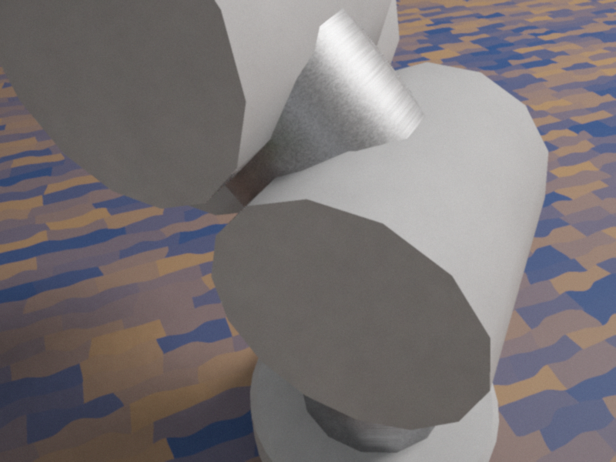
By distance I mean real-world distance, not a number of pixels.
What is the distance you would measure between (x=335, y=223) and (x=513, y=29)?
2.794 ft

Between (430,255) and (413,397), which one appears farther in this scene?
(413,397)

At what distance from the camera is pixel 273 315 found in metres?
0.198

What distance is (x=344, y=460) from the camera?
0.264 m

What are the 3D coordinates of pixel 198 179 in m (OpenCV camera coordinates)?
(-0.037, -0.018, 0.172)

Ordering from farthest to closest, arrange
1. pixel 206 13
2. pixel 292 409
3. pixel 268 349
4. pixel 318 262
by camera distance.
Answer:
pixel 292 409
pixel 268 349
pixel 318 262
pixel 206 13

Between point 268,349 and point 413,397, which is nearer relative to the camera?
point 413,397

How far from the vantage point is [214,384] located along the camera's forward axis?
338mm

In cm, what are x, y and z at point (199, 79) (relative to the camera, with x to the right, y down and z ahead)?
(-3.1, -4.3, 14.6)

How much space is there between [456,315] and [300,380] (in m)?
0.089

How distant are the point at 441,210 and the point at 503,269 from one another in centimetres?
3.2

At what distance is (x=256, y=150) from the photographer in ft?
0.550

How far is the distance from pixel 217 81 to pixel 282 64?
0.024 m

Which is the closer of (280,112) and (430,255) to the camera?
(430,255)

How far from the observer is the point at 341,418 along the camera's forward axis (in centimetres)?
25.6

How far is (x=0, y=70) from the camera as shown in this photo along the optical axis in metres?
0.735

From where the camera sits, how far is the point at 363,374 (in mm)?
193

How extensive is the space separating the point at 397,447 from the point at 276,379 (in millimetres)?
79

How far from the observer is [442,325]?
0.158 meters

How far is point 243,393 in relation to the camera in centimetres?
33.3

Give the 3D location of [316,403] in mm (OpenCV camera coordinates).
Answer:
(5, 90, 267)

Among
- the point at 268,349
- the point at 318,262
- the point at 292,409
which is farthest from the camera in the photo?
the point at 292,409

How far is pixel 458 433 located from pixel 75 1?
0.263 m
